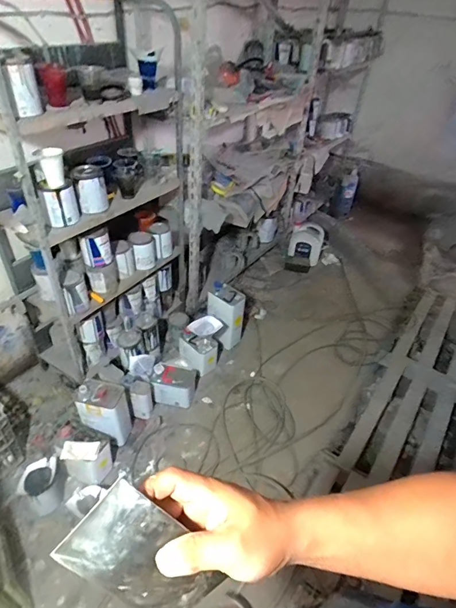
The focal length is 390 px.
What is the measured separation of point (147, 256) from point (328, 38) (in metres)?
1.57

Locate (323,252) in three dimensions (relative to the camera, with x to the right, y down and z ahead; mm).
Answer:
(678, -366, 2767)

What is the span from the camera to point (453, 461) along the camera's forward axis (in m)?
1.78

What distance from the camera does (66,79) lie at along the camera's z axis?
44.24 inches

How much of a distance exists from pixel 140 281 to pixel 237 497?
5.066 ft

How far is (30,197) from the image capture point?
1133 mm

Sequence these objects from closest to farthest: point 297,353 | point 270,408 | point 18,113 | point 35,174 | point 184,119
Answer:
point 18,113, point 35,174, point 184,119, point 270,408, point 297,353

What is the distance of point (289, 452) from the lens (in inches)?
60.60

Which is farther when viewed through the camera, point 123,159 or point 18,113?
point 123,159

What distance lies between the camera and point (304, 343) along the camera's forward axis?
6.719ft

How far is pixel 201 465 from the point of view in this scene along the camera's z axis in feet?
5.01

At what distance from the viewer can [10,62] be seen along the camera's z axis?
0.97 meters

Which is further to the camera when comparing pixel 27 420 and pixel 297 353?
pixel 297 353

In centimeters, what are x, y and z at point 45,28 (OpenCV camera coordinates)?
(-60.1, -90.8, 128.0)

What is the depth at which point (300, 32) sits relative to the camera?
2.12m

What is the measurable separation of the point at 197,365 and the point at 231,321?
270 mm

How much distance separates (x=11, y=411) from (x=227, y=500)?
5.442ft

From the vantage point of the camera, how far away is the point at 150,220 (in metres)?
1.84

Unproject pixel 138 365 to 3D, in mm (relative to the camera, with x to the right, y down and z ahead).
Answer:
(-383, 265, 1663)

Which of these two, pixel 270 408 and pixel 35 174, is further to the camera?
pixel 270 408

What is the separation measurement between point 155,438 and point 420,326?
5.621 feet

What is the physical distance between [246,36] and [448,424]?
2.40m

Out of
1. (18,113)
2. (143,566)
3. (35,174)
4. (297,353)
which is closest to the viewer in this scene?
(143,566)
